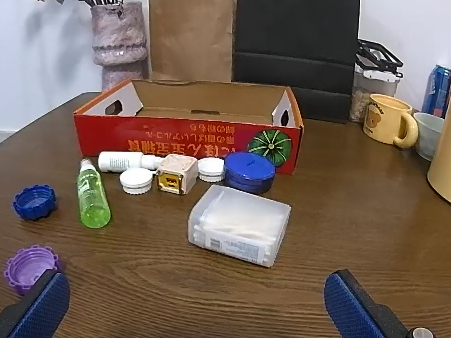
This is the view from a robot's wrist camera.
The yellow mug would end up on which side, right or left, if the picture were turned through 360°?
right
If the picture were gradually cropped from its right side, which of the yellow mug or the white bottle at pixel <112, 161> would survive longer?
the white bottle
